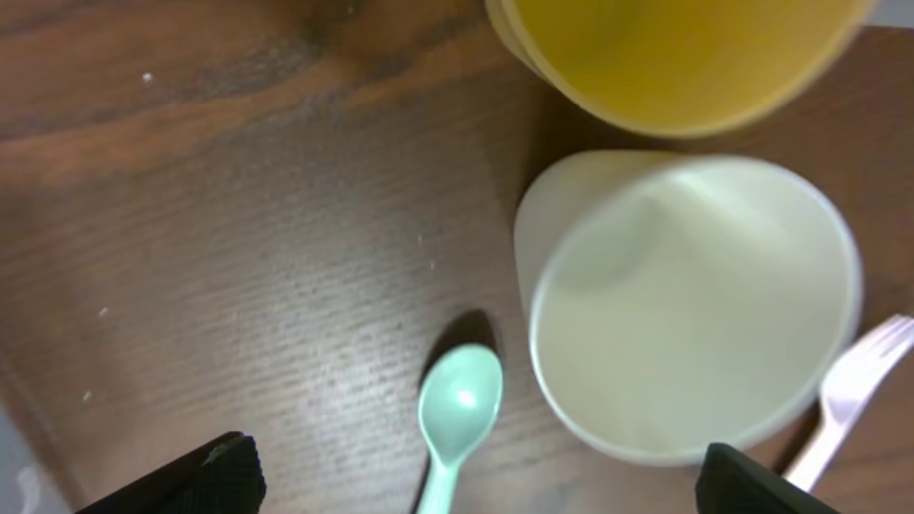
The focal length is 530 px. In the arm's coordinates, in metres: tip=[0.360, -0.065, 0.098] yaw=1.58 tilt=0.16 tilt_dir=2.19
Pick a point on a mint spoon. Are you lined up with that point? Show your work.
Mint spoon: at (457, 407)
Where the gripper would land: (435, 285)
Error right in the picture ≈ 0.008 m
Error up in the picture ≈ -0.048 m
Picture right, in the arm's axes = (cos(yaw), sin(yaw)) = (cos(1.58), sin(1.58)) = (-0.009, 1.000)
Picture up, in the arm's axes = (-sin(yaw), cos(yaw)) = (-1.000, -0.009)
Move = error right * picture right + error up * picture up = 0.008 * (-0.009, 1.000) + (-0.048) * (-1.000, -0.009) = (0.048, 0.008) m
New position = tip + move = (0.360, -0.065) + (0.048, 0.008) = (0.408, -0.057) m
Distance to move = sqrt(0.048^2 + 0.008^2) = 0.049 m
Lined up (within 0.02 m)? 0.049 >= 0.02, so no
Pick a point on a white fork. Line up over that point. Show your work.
White fork: at (858, 389)
Where the gripper would land: (435, 285)
Error right in the picture ≈ 0.183 m
Error up in the picture ≈ -0.052 m
Picture right, in the arm's axes = (cos(yaw), sin(yaw)) = (cos(1.58), sin(1.58)) = (-0.009, 1.000)
Picture up, in the arm's axes = (-sin(yaw), cos(yaw)) = (-1.000, -0.009)
Move = error right * picture right + error up * picture up = 0.183 * (-0.009, 1.000) + (-0.052) * (-1.000, -0.009) = (0.050, 0.183) m
New position = tip + move = (0.360, -0.065) + (0.050, 0.183) = (0.410, 0.118) m
Distance to move = sqrt(0.050^2 + 0.183^2) = 0.190 m
Lined up before moving (within 0.02 m)? 0.190 >= 0.02, so no
